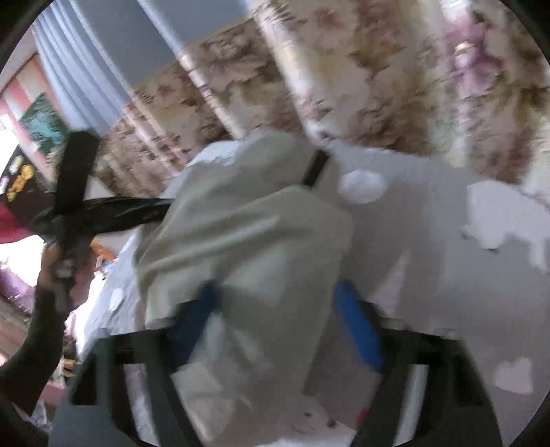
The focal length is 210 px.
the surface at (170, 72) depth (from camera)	37.8 centimeters
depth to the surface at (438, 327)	12.4 centimeters
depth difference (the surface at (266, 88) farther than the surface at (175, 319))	30.0 centimeters
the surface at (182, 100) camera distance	44.3 centimeters
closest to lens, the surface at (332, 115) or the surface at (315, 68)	the surface at (315, 68)
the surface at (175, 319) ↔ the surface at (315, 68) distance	30.0 centimeters
